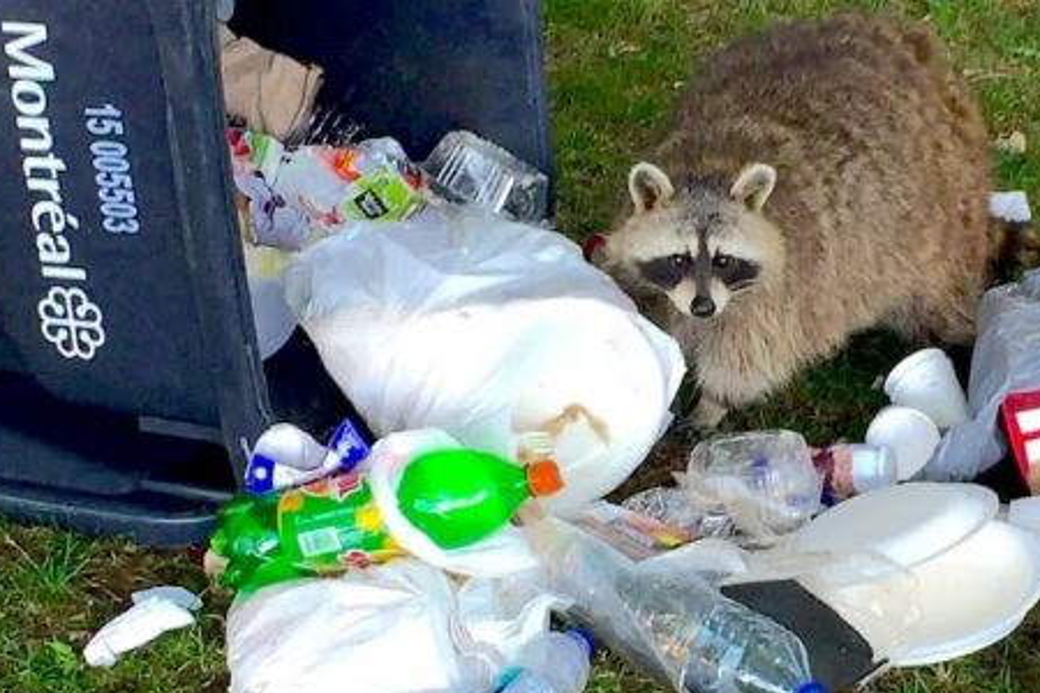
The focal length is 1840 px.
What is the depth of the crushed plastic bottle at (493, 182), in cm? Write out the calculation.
Endpoints: (421, 164), (549, 202)
Real span ≈ 28.2 cm
Span in pixels = √((549 - 421)² + (202 - 164)²) = 134 px
Depth = focal length × real span / span in pixels = 1840 × 28.2 / 134 = 387.2 cm
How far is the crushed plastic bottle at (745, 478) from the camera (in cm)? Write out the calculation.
Endpoints: (683, 485), (822, 485)
Real span ≈ 25.0 cm
Span in pixels = 822 - 683 = 139 px
Depth = focal length × real span / span in pixels = 1840 × 25.0 / 139 = 330.9 cm
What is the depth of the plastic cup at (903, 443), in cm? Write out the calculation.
Endpoints: (880, 410), (926, 465)
Real span ≈ 13.4 cm
Span in pixels = √((926 - 880)² + (465 - 410)²) = 72 px
Depth = focal length × real span / span in pixels = 1840 × 13.4 / 72 = 342.4 cm
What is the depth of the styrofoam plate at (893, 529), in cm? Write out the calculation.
Endpoints: (788, 544), (999, 501)
Real span ≈ 36.8 cm
Span in pixels = √((999 - 788)² + (544 - 501)²) = 215 px
Depth = focal length × real span / span in pixels = 1840 × 36.8 / 215 = 314.9 cm
